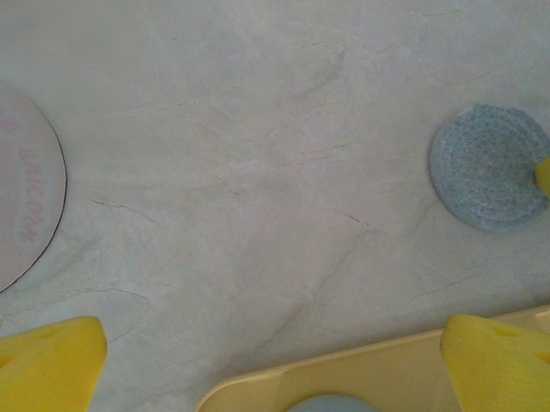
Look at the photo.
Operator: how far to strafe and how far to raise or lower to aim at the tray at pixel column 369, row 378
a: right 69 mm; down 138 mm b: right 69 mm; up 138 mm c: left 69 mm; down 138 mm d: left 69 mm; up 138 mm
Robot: a: right 69 mm; down 138 mm
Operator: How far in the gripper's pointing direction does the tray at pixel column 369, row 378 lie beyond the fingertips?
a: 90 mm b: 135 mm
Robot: a: 90 mm
